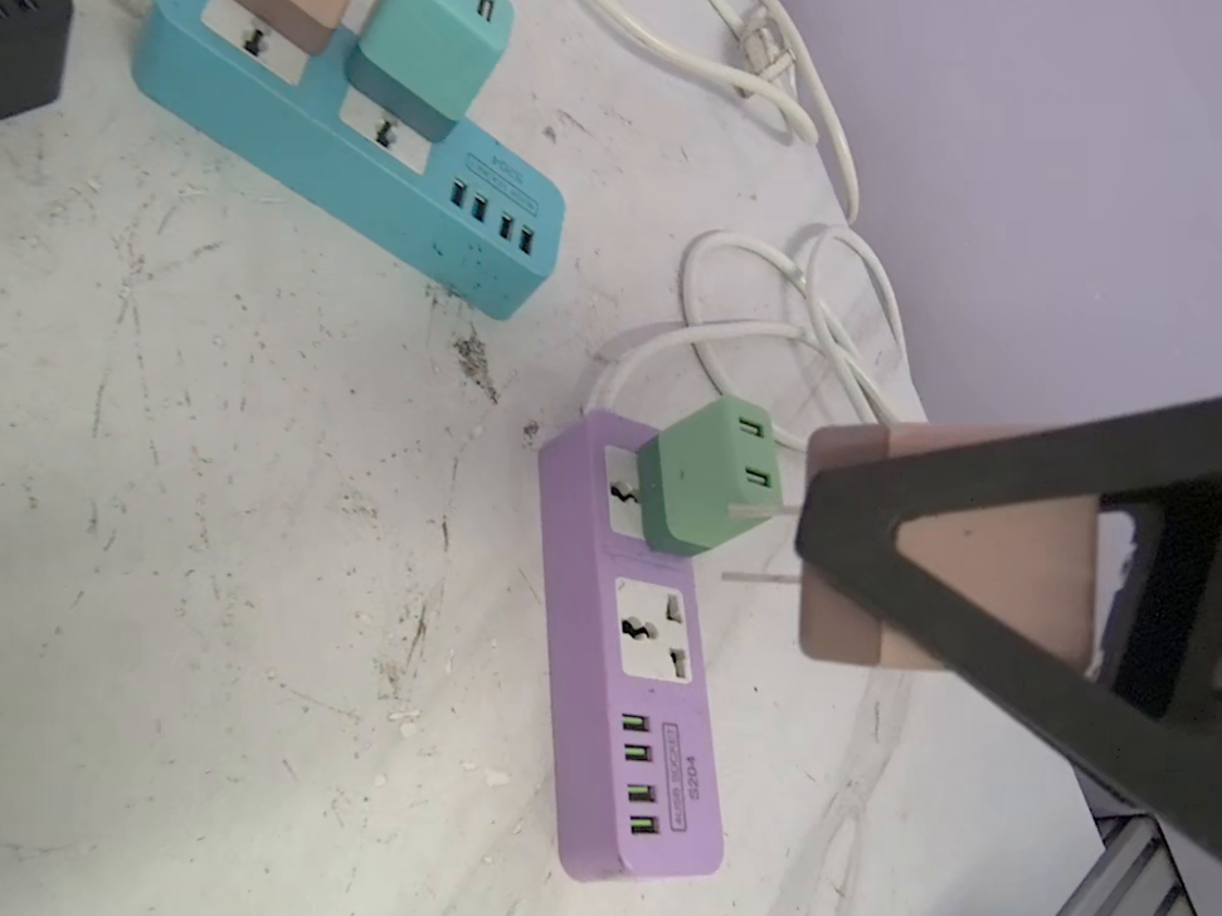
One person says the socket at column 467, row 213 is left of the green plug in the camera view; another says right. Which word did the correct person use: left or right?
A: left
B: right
A: left
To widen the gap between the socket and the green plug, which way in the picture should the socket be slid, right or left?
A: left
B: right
A: left
